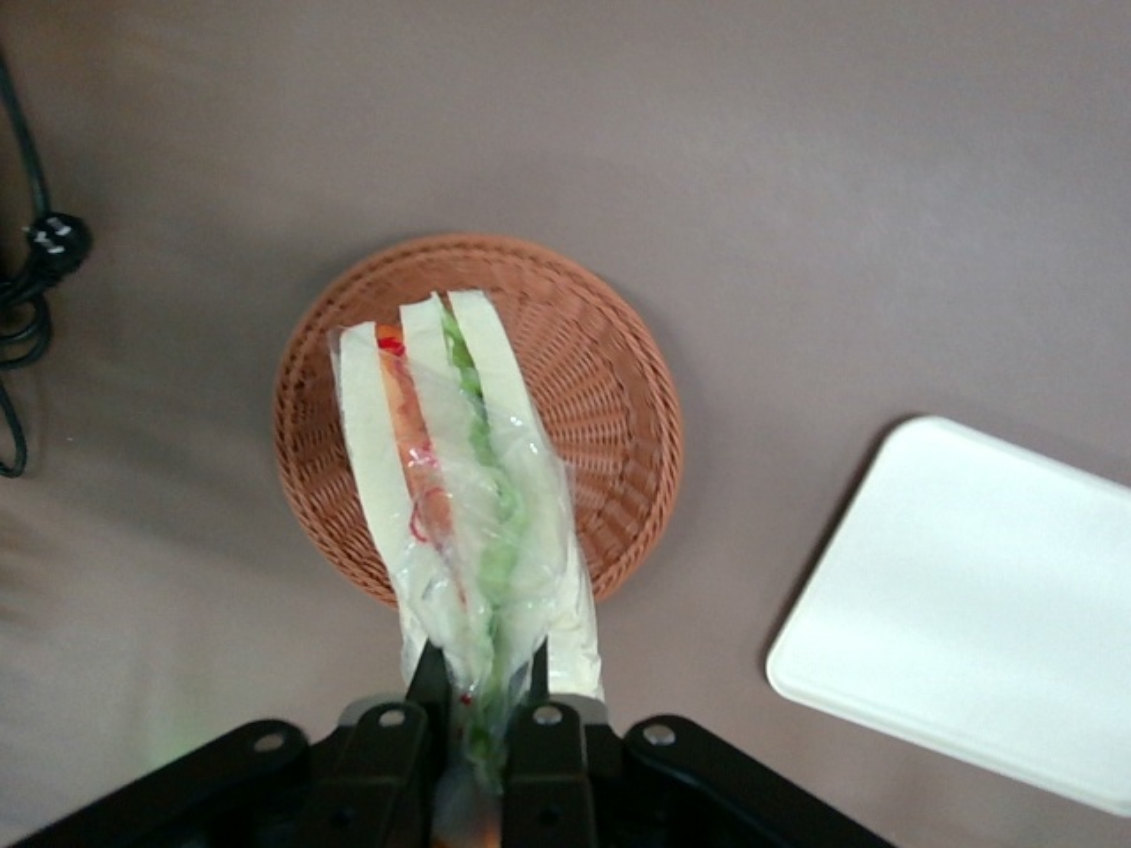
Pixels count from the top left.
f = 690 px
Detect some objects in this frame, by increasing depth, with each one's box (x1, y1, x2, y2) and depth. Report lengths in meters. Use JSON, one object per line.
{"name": "black cable", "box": [0, 51, 90, 477], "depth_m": 0.494}
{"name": "brown wicker basket", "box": [274, 233, 682, 604], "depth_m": 0.510}
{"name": "white tray", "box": [767, 419, 1131, 816], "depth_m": 0.551}

